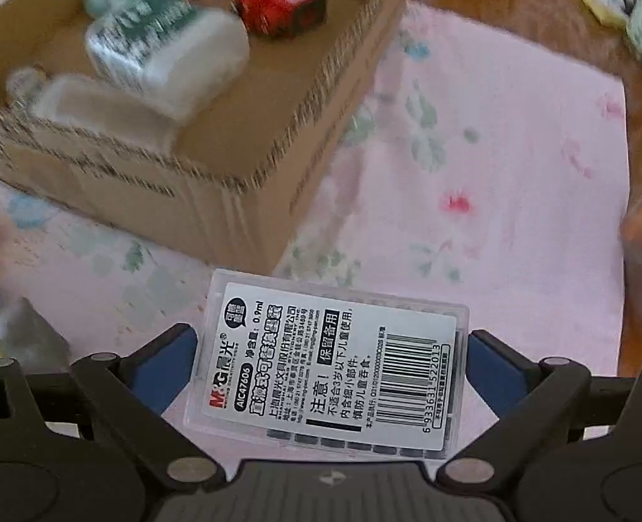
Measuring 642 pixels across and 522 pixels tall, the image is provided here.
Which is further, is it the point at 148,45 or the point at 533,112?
the point at 533,112

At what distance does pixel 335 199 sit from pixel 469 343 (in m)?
0.138

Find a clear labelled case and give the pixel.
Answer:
[332, 354]

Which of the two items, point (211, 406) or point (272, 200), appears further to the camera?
point (272, 200)

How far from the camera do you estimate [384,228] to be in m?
0.244

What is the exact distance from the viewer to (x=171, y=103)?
8.76 inches

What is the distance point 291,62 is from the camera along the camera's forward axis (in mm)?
284

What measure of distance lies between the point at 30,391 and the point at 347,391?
8.4cm

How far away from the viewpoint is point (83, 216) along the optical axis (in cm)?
23.9

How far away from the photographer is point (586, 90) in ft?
0.999

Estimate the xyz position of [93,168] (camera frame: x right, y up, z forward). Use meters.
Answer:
(-0.098, 0.038, 0.182)

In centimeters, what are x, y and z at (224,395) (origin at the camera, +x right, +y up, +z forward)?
(-2.8, -3.9, 13.0)

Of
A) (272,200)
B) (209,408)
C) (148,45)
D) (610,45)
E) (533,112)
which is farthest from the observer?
(610,45)

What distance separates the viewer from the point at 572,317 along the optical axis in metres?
0.224

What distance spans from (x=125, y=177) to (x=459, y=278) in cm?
16.5

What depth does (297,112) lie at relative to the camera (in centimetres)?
17.7

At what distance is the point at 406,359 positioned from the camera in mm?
133

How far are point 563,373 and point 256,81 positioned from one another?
249 millimetres
